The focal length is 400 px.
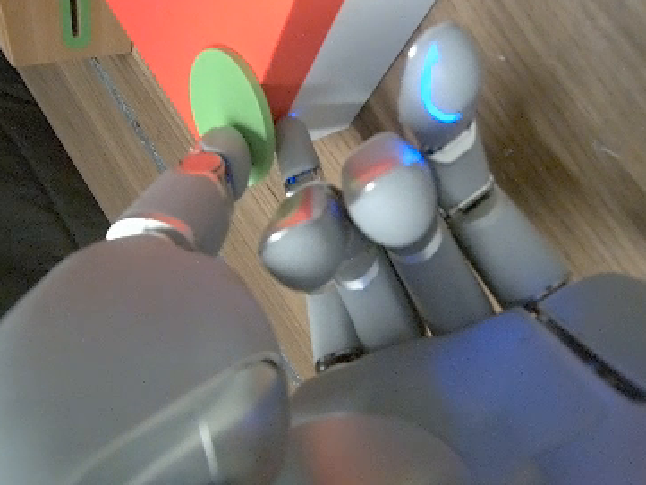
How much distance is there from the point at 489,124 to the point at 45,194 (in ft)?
2.29

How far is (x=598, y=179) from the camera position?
5.63 inches

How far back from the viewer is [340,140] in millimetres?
226

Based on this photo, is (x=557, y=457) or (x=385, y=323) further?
(x=385, y=323)

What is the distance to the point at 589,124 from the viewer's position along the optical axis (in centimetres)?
13.9

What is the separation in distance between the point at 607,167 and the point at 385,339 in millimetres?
107

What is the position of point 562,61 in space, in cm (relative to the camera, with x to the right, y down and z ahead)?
(8.6, -6.0, 13.8)

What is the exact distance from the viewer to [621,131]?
133mm

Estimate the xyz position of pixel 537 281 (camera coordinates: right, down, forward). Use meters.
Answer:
(0.050, 0.008, 0.089)

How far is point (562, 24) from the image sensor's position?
134 mm

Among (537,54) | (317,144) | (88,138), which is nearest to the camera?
(537,54)

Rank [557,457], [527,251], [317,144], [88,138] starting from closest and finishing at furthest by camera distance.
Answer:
[557,457] < [527,251] < [317,144] < [88,138]

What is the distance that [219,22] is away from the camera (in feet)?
0.47

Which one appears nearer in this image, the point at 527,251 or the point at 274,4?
the point at 527,251

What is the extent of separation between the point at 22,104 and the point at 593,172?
0.82 meters

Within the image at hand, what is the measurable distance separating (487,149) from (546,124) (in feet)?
0.08

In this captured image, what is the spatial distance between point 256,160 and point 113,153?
1.367ft

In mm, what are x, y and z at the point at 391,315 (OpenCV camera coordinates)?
(18, 17, 101)

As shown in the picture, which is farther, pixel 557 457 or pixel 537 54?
pixel 537 54

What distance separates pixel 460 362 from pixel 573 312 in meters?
0.02

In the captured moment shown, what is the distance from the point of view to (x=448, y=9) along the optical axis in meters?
0.16

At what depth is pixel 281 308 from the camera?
0.35m

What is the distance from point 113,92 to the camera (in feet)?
1.37
